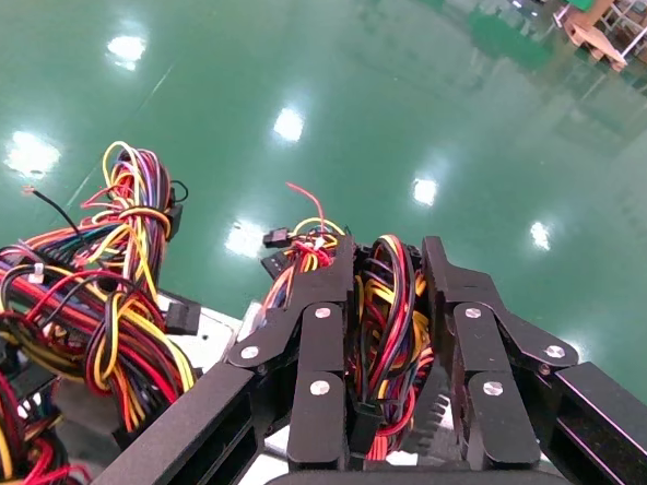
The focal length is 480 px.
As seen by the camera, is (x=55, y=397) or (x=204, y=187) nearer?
(x=55, y=397)

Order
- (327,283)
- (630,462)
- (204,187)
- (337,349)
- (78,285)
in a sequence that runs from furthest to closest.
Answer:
1. (204,187)
2. (78,285)
3. (327,283)
4. (337,349)
5. (630,462)

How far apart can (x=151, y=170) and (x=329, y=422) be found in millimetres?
287

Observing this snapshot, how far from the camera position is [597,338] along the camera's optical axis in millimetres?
1869

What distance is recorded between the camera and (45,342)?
0.209m

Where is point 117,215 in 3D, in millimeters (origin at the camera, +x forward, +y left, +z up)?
(305, 127, 17)

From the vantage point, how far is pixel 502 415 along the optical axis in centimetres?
8.2

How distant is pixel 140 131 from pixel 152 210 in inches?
56.60

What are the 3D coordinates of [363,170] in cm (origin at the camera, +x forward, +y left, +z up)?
(193.6, -16.5, 29.1)

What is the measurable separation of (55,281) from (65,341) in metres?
0.027

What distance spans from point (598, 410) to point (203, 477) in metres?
0.073

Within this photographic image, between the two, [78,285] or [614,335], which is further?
[614,335]

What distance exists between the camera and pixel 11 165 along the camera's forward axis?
136.6cm

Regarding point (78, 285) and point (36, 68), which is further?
point (36, 68)

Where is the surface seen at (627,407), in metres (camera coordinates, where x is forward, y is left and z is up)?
(0.084, -0.057, -0.031)

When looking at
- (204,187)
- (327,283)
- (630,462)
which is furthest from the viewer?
(204,187)

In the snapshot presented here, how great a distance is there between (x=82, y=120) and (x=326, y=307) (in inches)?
65.63

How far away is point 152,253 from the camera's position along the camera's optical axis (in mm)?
289

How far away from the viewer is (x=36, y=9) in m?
1.773

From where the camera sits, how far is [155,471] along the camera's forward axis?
0.077 meters

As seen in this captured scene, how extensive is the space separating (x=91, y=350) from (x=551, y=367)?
7.42 inches

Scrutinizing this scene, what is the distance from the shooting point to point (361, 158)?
197.5cm

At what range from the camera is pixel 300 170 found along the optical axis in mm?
1799
